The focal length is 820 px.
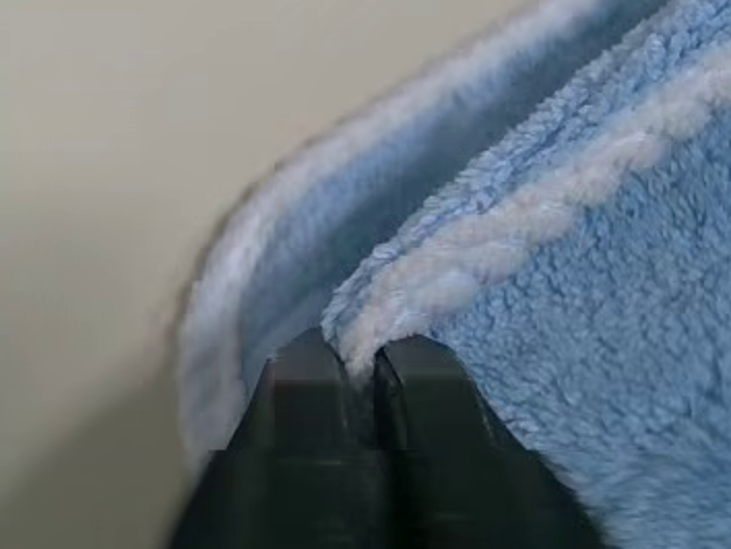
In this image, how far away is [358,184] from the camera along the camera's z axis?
4.84 inches

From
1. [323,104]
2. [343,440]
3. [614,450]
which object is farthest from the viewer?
[323,104]

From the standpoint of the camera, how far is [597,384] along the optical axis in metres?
0.10

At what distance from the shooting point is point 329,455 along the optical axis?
68 millimetres

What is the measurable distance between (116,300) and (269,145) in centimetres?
3.5

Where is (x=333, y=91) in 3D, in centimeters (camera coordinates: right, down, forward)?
(-0.5, -3.0, 13.3)

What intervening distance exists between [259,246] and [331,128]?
0.90 inches

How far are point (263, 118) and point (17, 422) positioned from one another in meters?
0.06

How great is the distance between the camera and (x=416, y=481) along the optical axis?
0.07m

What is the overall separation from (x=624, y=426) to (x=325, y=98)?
68 mm

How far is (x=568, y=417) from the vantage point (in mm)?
101

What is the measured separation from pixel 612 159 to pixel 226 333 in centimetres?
5.8

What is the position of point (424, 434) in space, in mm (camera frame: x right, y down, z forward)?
(5, 14, 72)

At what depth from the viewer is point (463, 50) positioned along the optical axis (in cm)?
13.1

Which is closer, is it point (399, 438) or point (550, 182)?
point (399, 438)

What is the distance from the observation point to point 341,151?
4.93 inches

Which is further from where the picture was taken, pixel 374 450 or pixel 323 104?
pixel 323 104

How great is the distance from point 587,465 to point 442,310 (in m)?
0.03

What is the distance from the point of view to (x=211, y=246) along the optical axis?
125 mm

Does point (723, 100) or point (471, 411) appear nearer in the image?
point (471, 411)

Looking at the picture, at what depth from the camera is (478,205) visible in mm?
109

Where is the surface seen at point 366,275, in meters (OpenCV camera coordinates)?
(0.000, 0.000, 0.103)

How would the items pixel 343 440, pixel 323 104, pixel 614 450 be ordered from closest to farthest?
pixel 343 440
pixel 614 450
pixel 323 104
